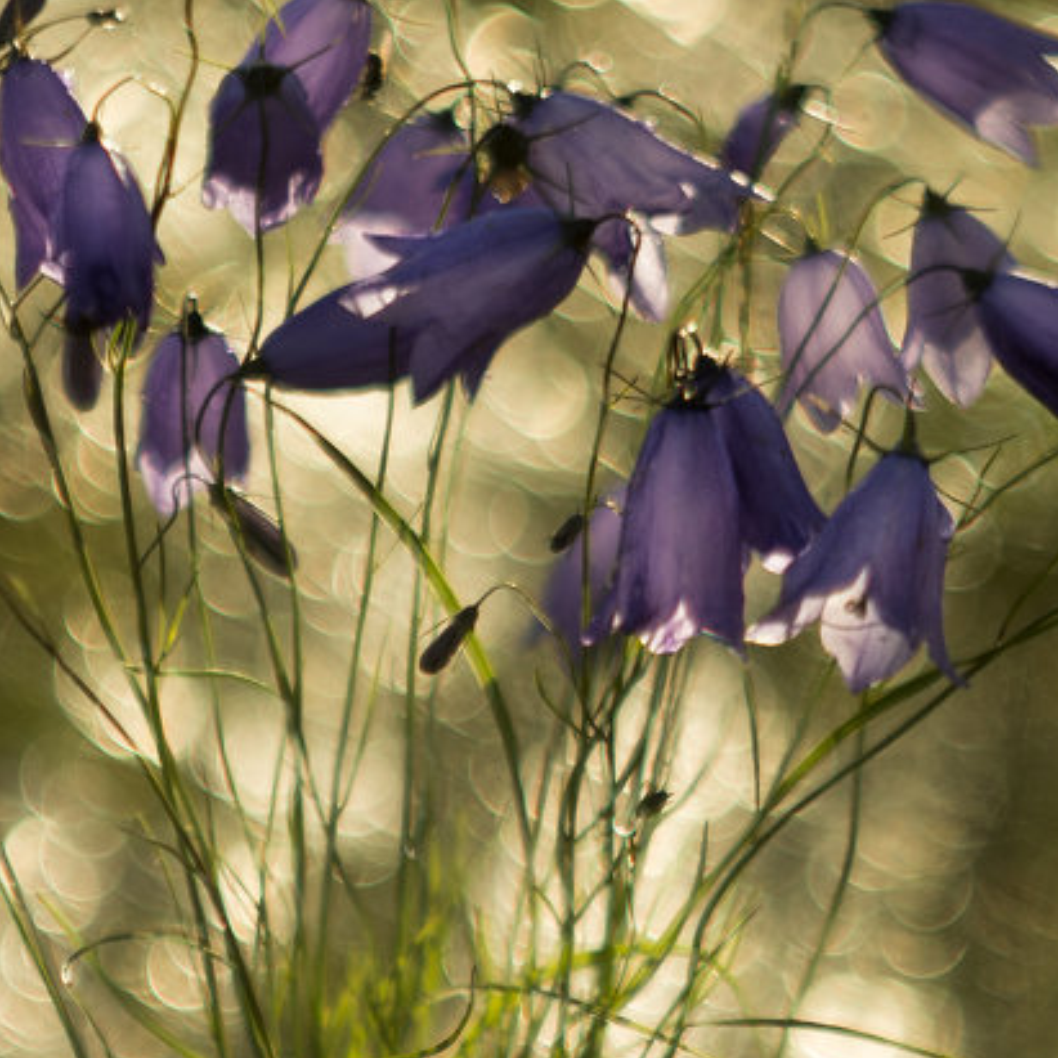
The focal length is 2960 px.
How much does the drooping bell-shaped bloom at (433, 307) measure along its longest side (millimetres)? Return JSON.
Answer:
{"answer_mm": 23}
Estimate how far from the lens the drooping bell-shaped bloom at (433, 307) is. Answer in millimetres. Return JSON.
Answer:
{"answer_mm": 182}
